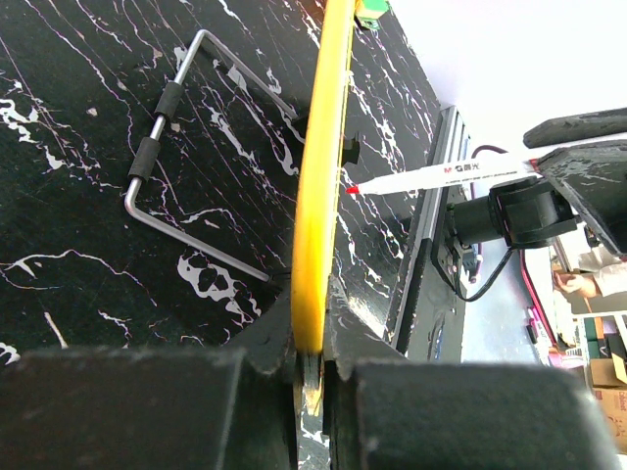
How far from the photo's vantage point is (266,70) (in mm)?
322

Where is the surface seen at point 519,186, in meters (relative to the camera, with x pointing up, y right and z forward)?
(0.065, 0.254, 0.470)

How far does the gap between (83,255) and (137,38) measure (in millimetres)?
140

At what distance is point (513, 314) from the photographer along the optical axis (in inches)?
28.63

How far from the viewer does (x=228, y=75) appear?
28.5 centimetres

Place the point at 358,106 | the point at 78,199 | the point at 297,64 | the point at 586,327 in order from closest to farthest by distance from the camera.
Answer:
1. the point at 78,199
2. the point at 297,64
3. the point at 358,106
4. the point at 586,327

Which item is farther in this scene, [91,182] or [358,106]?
[358,106]

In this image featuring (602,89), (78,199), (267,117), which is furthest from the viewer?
(602,89)

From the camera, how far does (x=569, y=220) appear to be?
450 mm

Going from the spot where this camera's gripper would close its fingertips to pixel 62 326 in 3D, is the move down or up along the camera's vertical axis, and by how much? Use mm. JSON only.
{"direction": "down", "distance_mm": 20}

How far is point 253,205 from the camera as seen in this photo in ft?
0.901

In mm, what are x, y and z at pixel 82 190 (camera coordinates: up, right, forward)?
(24, -115, 188)

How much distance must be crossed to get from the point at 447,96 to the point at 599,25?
0.244 metres

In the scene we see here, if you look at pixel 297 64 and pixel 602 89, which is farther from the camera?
pixel 602 89

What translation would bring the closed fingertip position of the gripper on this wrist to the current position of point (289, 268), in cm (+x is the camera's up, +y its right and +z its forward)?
(-0.3, -1.7, 13.9)

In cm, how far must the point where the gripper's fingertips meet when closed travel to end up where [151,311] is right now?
10.1

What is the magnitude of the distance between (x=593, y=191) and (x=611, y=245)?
0.128ft

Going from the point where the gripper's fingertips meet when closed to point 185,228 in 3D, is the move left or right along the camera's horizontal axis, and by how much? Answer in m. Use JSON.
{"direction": "left", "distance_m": 0.075}

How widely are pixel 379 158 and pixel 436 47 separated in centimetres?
35.4

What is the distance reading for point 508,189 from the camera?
1.577 ft

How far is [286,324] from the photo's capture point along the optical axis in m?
0.100

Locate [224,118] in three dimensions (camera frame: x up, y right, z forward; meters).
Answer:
(0.086, -0.064, 0.272)

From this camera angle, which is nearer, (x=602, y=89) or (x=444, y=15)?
(x=444, y=15)

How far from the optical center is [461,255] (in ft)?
1.789

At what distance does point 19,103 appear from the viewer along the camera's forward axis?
0.575ft

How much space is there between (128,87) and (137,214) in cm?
7.7

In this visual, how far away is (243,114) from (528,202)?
359mm
